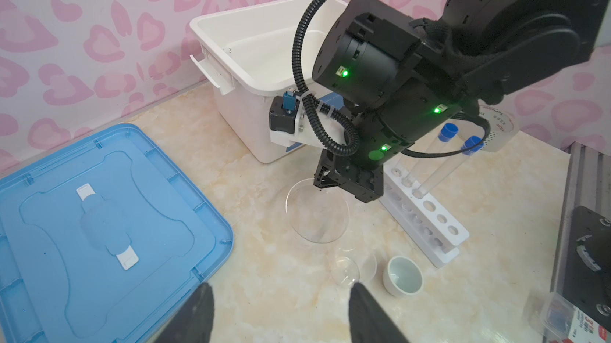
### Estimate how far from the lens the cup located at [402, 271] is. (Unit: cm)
32.8 cm

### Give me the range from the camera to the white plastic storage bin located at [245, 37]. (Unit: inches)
19.3 in

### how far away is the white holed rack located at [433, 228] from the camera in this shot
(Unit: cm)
34.5 cm

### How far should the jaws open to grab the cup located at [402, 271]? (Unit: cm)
5.1 cm

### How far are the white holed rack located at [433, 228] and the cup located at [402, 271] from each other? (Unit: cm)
7.4 cm

